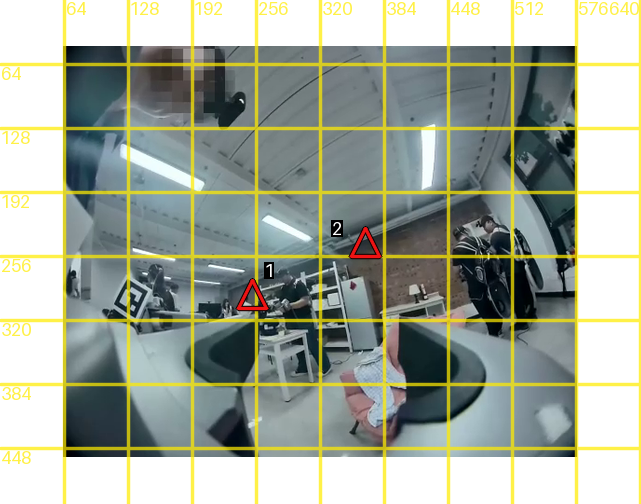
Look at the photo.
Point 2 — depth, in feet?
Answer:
12 feet
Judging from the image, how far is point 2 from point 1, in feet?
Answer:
16 feet
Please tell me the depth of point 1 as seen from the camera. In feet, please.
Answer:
18 feet
